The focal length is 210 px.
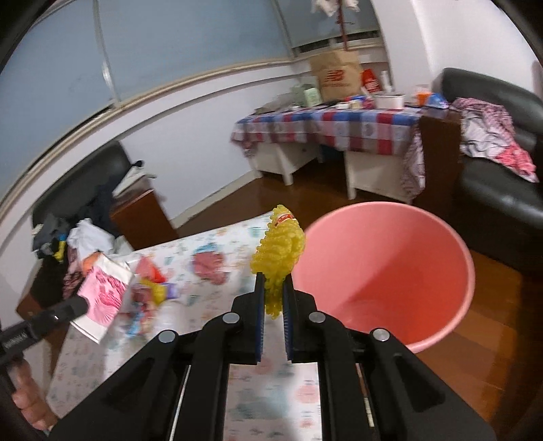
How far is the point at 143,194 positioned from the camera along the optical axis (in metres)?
0.585

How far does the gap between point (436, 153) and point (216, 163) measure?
143.4cm

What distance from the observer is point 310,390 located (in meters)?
0.148

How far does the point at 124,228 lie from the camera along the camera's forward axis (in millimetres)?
569

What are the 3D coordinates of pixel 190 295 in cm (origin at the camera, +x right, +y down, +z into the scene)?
(-12.7, 11.0, 29.2)

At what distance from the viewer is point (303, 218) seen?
1182 mm

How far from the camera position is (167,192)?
4.452 ft

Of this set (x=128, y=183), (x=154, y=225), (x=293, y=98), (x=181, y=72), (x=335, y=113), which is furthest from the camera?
(x=293, y=98)

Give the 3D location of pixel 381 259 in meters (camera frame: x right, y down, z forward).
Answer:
(0.192, 0.063, 0.329)

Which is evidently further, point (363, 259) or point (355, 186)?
point (355, 186)

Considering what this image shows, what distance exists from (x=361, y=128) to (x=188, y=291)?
36.62 inches

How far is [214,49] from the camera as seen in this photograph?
1104 millimetres

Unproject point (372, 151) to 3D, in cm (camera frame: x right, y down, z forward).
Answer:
(46.6, -33.8, 85.8)

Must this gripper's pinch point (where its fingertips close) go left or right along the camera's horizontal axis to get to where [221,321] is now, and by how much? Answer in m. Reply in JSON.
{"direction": "left", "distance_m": 0.021}

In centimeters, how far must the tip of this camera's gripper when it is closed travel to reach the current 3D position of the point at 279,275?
2.7

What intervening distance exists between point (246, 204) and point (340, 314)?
1.204 m

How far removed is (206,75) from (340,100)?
0.916 meters

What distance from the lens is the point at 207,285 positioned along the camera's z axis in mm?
302

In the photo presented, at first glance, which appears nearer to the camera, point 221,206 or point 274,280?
point 274,280

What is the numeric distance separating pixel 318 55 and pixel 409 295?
1.425 m

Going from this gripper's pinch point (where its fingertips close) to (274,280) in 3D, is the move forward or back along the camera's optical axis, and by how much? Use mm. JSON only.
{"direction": "back", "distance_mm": 24}

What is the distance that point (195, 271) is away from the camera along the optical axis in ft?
0.979

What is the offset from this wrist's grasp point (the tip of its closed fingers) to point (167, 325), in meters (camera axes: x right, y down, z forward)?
(-0.123, 0.081, 0.070)

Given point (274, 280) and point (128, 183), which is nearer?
point (274, 280)

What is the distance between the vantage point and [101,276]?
14.5 centimetres

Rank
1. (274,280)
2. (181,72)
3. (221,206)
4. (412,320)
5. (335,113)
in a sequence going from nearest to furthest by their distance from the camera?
1. (274,280)
2. (412,320)
3. (335,113)
4. (181,72)
5. (221,206)

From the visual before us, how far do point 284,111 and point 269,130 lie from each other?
0.162 metres
